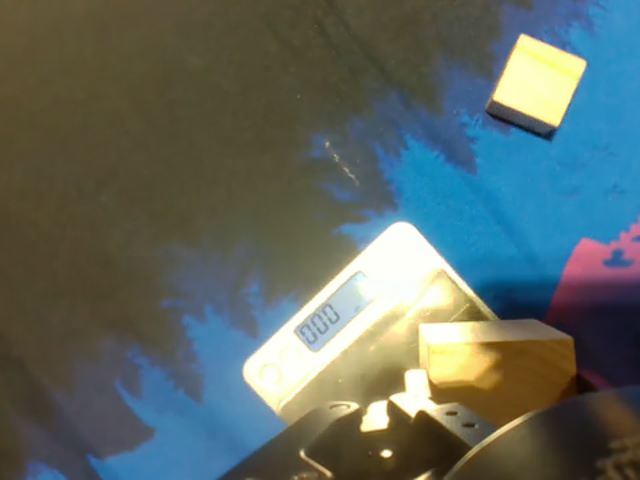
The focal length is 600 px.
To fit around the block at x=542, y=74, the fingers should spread 3.0 centimetres.
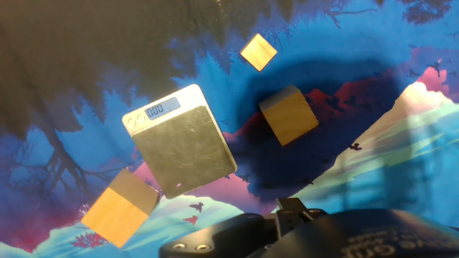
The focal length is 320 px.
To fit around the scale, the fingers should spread 10.4 centimetres.
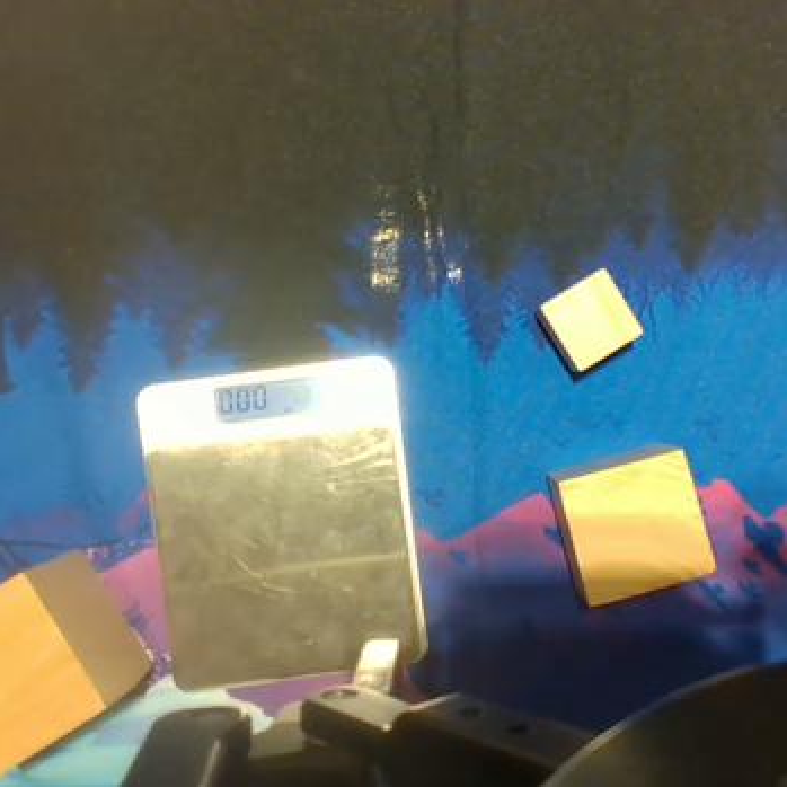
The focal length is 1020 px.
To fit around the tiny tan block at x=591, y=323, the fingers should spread 3.1 centimetres.
